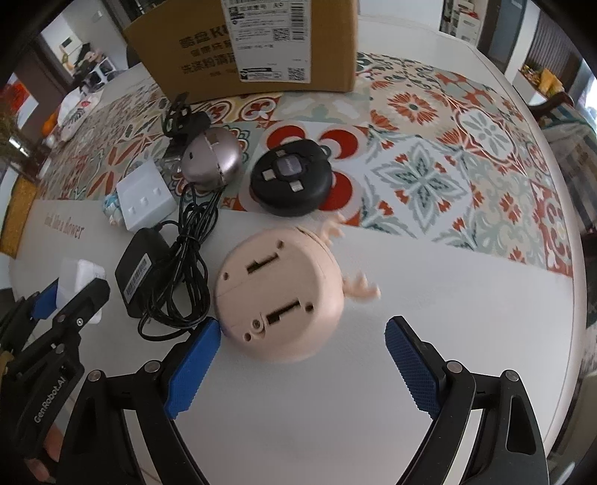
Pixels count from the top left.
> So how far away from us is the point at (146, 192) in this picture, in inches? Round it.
About 6 in.
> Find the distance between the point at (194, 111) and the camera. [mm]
About 214 mm.
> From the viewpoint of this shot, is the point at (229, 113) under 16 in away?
Yes.
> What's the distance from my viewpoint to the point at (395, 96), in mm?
About 182 mm.
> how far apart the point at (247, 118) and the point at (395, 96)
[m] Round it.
About 0.15 m.
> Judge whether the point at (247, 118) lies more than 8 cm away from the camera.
Yes.
